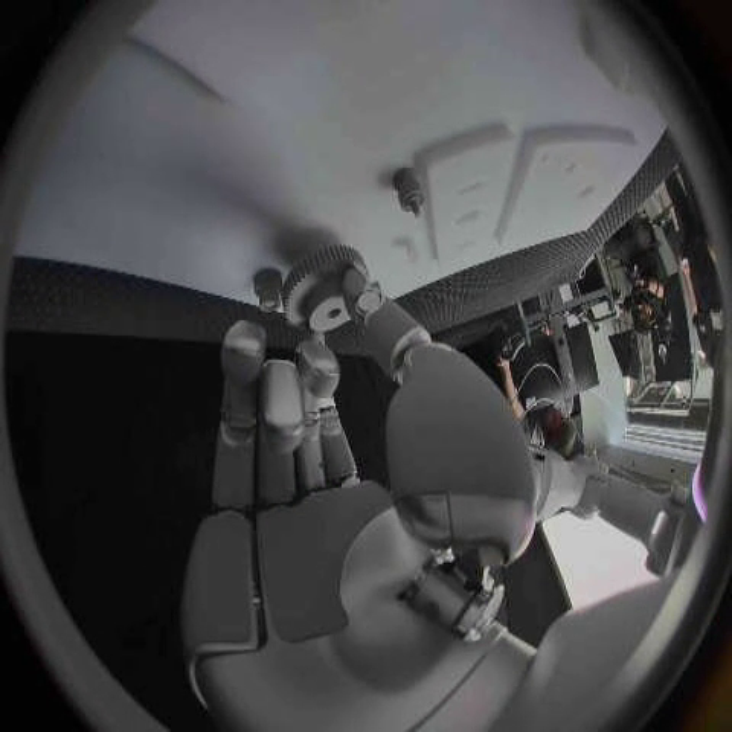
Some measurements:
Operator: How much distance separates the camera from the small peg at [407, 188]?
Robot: Somewhere near 8.7 centimeters.
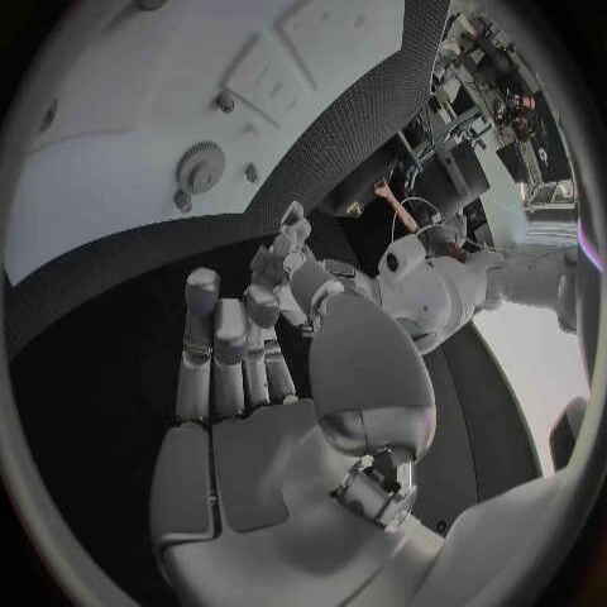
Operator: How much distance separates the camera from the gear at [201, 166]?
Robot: Somewhere near 14.8 centimeters.
